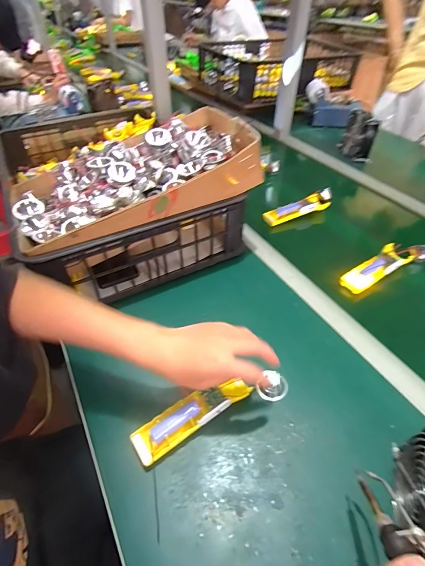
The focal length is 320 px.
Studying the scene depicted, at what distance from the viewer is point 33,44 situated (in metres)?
1.159

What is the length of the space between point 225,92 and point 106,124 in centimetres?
56.6

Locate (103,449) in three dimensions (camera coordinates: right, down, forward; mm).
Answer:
(-141, 215, 409)

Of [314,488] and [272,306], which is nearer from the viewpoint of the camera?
[314,488]

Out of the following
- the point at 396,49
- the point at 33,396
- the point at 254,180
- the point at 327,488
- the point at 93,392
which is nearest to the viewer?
the point at 327,488

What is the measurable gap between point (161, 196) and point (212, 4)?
5.878 ft

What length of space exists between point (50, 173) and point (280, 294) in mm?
481

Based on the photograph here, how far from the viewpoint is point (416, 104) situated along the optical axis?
1.225 meters

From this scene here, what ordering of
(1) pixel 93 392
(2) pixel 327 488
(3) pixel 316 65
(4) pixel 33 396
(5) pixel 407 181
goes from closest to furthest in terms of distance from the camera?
(2) pixel 327 488 → (1) pixel 93 392 → (4) pixel 33 396 → (5) pixel 407 181 → (3) pixel 316 65

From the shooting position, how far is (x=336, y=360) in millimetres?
500

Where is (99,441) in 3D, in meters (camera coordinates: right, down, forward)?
(-0.148, 0.208, 0.415)

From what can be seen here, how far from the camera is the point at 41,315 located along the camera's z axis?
1.211 ft

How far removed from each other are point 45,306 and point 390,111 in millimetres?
1507

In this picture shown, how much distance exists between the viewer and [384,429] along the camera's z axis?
415 mm

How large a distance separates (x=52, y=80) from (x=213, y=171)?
1.233 meters

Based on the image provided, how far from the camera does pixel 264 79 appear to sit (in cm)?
115.4

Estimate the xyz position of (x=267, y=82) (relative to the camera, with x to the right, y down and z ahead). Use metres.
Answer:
(0.201, -0.734, 1.156)

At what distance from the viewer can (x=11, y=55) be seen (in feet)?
4.328

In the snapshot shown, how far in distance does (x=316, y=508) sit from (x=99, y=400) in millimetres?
313

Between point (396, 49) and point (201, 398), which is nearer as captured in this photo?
point (201, 398)

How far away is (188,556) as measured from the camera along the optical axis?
325 millimetres

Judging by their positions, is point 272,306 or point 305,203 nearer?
point 272,306

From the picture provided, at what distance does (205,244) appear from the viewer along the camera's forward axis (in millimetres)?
635
